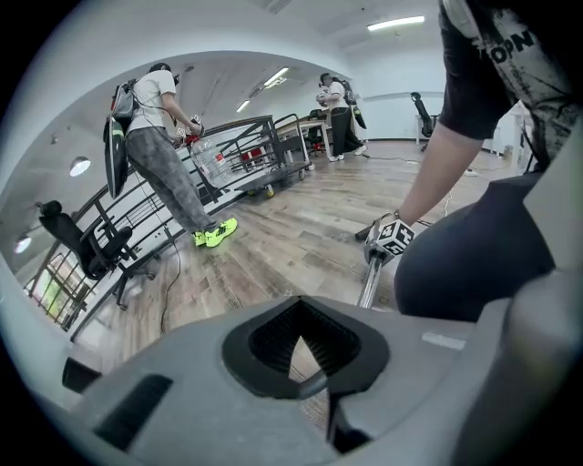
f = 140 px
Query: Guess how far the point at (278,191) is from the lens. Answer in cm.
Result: 155.5
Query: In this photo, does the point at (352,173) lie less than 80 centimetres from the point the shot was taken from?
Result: Nope
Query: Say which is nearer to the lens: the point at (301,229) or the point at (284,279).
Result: point at (284,279)
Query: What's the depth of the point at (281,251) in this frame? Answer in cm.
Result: 71.1
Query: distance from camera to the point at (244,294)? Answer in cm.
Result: 53.9
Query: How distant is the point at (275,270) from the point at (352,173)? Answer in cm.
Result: 143.1
